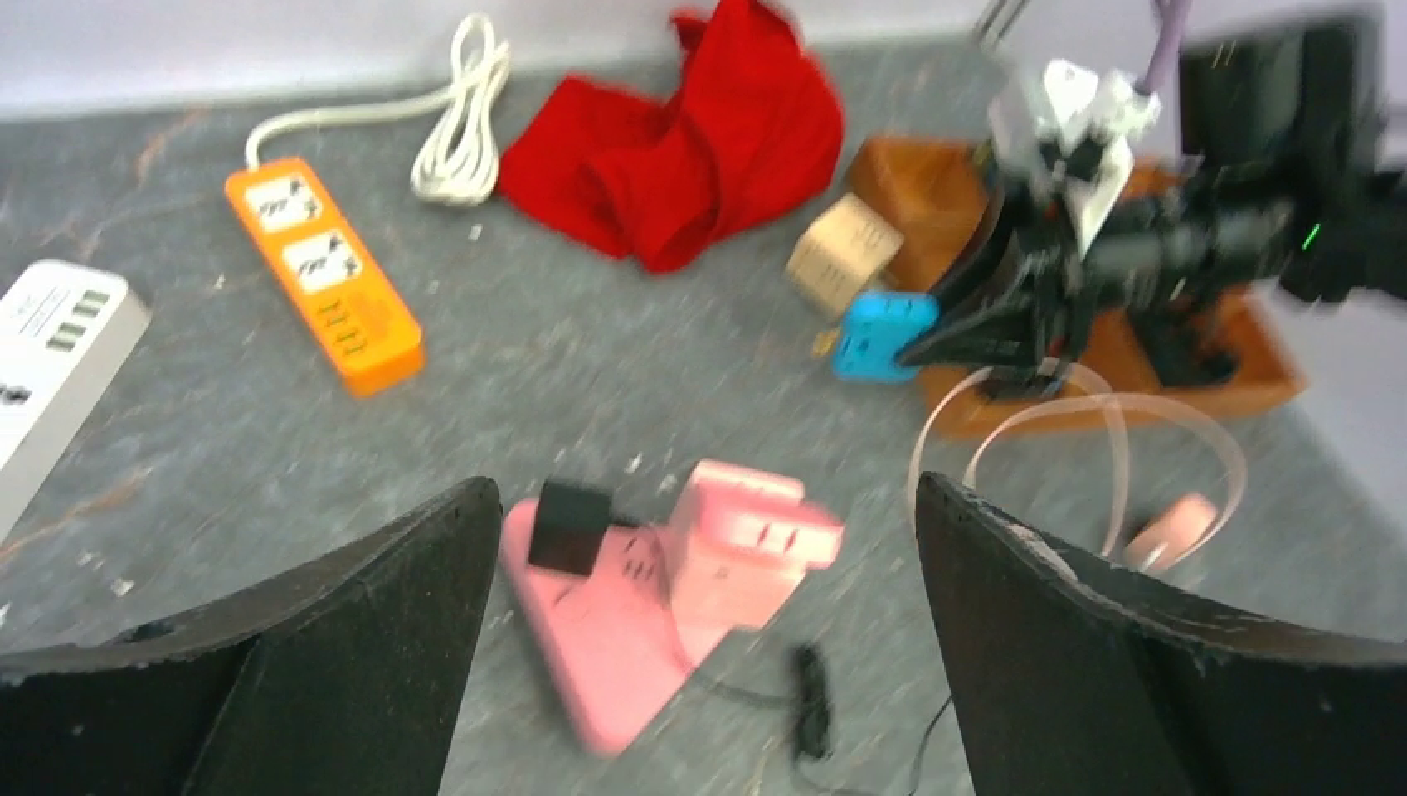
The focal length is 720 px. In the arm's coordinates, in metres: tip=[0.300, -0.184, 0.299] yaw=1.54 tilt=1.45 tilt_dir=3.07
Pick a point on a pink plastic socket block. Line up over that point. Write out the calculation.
Pink plastic socket block: at (623, 655)
Spot straight below the gripper: (575, 693)
Offset right in the image ~ 0.022 m
Offset up in the image ~ 0.018 m
Image right, in the arm's axes = (cos(yaw), sin(yaw)) = (cos(1.54), sin(1.54)) = (0.031, 1.000)
Image up, in the arm's axes = (-sin(yaw), cos(yaw)) = (-1.000, 0.031)
Move = offset right * image right + offset up * image up = 0.022 * (0.031, 1.000) + 0.018 * (-1.000, 0.031) = (-0.017, 0.023) m
Target = tip + move = (0.300, -0.184) + (-0.017, 0.023) = (0.283, -0.161) m
Distance to move = sqrt((-0.017)**2 + 0.023**2) = 0.029 m
Lined up to begin with (within 0.02 m)? 0.029 >= 0.02, so no
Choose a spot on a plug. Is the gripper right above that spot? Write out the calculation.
Plug: at (886, 319)
Spot straight below the gripper: (575, 693)
Offset right in the image ~ 0.149 m
Offset up in the image ~ 0.191 m
Image right, in the arm's axes = (cos(yaw), sin(yaw)) = (cos(1.54), sin(1.54)) = (0.031, 1.000)
Image up, in the arm's axes = (-sin(yaw), cos(yaw)) = (-1.000, 0.031)
Move = offset right * image right + offset up * image up = 0.149 * (0.031, 1.000) + 0.191 * (-1.000, 0.031) = (-0.186, 0.155) m
Target = tip + move = (0.300, -0.184) + (-0.186, 0.155) = (0.114, -0.029) m
Distance to move = sqrt((-0.186)**2 + 0.155**2) = 0.242 m
Lined up (within 0.02 m)? 0.242 >= 0.02, so no
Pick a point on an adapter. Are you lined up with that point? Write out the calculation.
Adapter: at (75, 315)
Spot straight below the gripper: (575, 693)
Offset right in the image ~ -0.277 m
Offset up in the image ~ 0.176 m
Image right, in the arm's axes = (cos(yaw), sin(yaw)) = (cos(1.54), sin(1.54)) = (0.031, 1.000)
Image up, in the arm's axes = (-sin(yaw), cos(yaw)) = (-1.000, 0.031)
Move = offset right * image right + offset up * image up = -0.277 * (0.031, 1.000) + 0.176 * (-1.000, 0.031) = (-0.185, -0.272) m
Target = tip + move = (0.300, -0.184) + (-0.185, -0.272) = (0.115, -0.456) m
Distance to move = sqrt((-0.185)**2 + (-0.272)**2) = 0.329 m
Lined up (within 0.02 m)? 0.329 >= 0.02, so no
